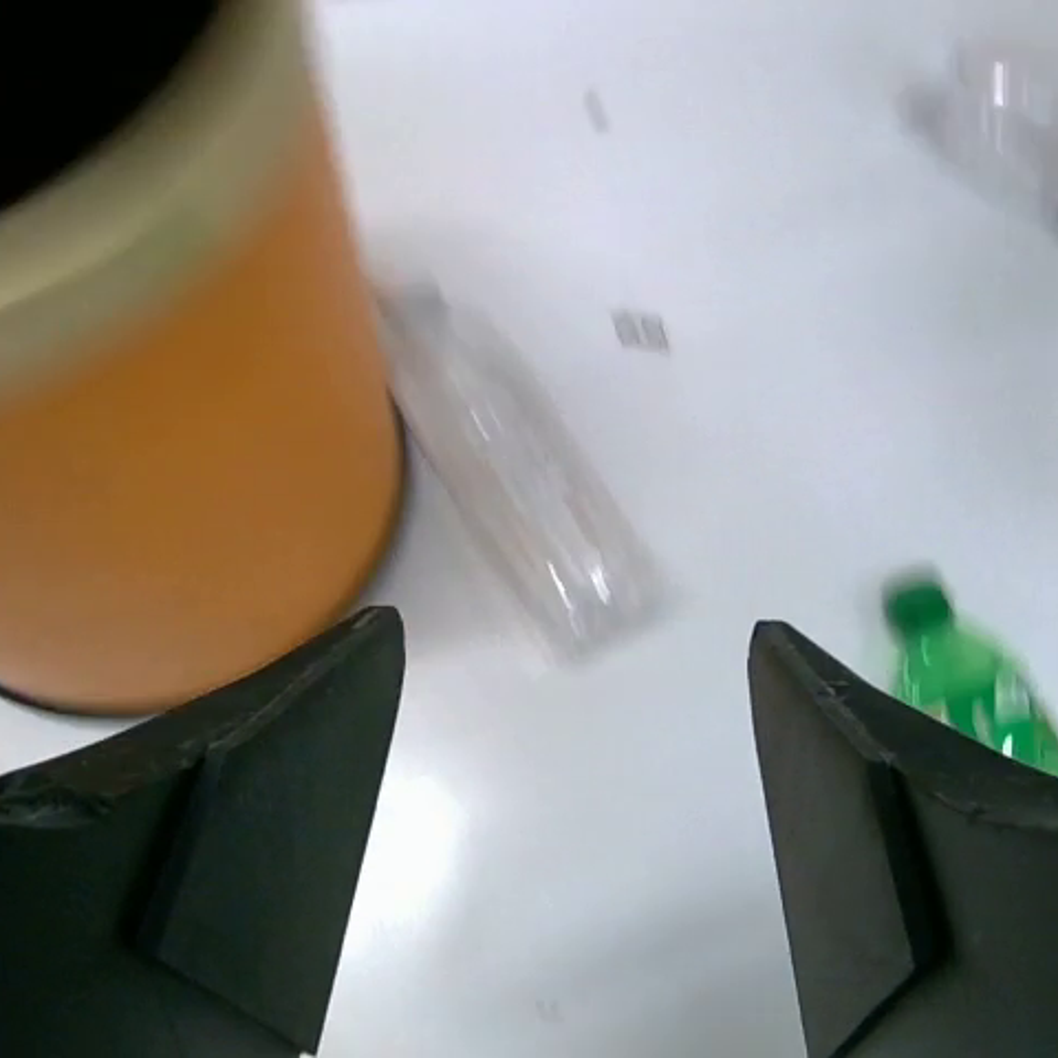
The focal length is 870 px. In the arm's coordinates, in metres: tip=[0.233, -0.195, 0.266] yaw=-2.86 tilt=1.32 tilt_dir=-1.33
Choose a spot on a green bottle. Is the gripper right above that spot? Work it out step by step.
Green bottle: pixel (955, 673)
Where the gripper would land: (507, 816)
Gap right in the image ≈ 0.195 m
Gap up in the image ≈ 0.062 m
Image right, in the arm's axes = (cos(yaw), sin(yaw)) = (cos(-2.86), sin(-2.86)) = (-0.961, -0.278)
Image up, in the arm's axes = (-sin(yaw), cos(yaw)) = (0.278, -0.961)
Move = gap right × image right + gap up × image up = 0.195 × (-0.961, -0.278) + 0.062 × (0.278, -0.961) = (-0.170, -0.114) m
New position = tip + move = (0.233, -0.195) + (-0.170, -0.114) = (0.063, -0.309) m
Distance to move = √((-0.170)² + (-0.114)²) = 0.205 m
Lined up (within 0.02 m)? 0.205 ≥ 0.02, so no
